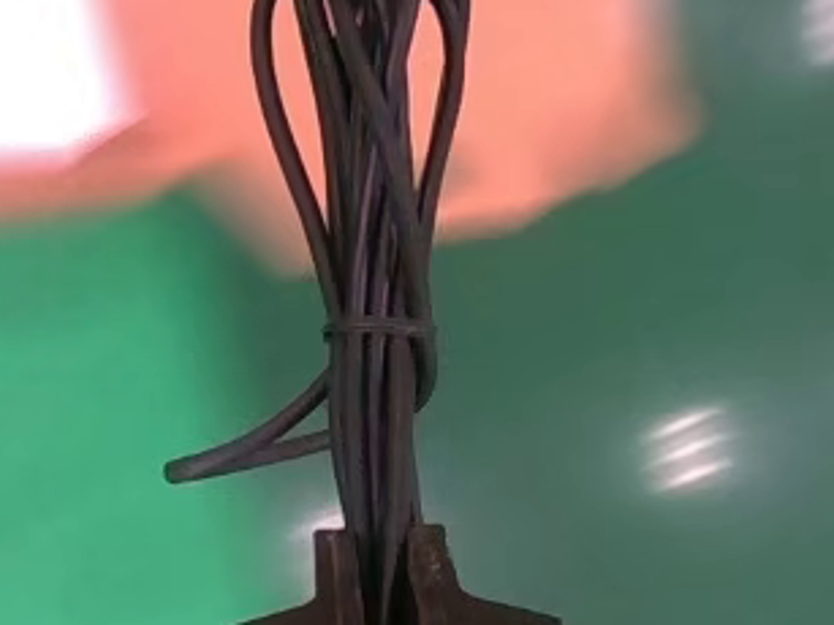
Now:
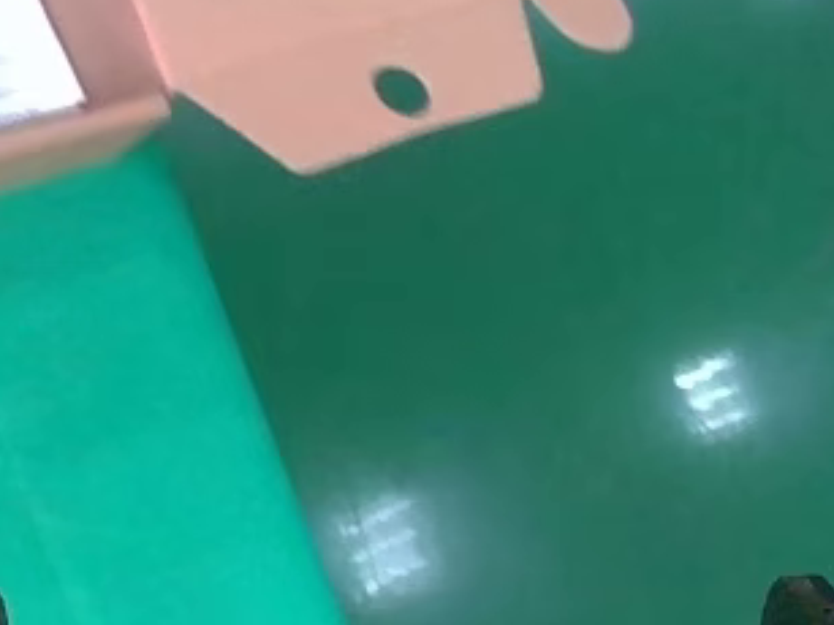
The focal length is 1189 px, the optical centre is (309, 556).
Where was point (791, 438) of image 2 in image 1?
[753, 506]
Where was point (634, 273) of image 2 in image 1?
[626, 335]
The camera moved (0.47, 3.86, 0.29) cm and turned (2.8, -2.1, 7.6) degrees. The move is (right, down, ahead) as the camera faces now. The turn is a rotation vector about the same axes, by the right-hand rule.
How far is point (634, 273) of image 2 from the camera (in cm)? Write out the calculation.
Same point in image 1: (626, 335)
Lens distortion: small
With the camera's turn undone = (626, 335) rotated by (-2.8, 2.1, -7.6) degrees = (642, 350)
Parallax in y = 350 − 273 = 77 px
Pixels from centre = 350 − 556 = -206 px
Depth = (focal length × move down − pixels from centre × move ahead) ÷ parallax = (1189 × 3.86 − (-206) × 0.29) ÷ 77 = (4589.54 − (-59.74)) ÷ 77 = 4649.28 ÷ 77 = 60.4 cm
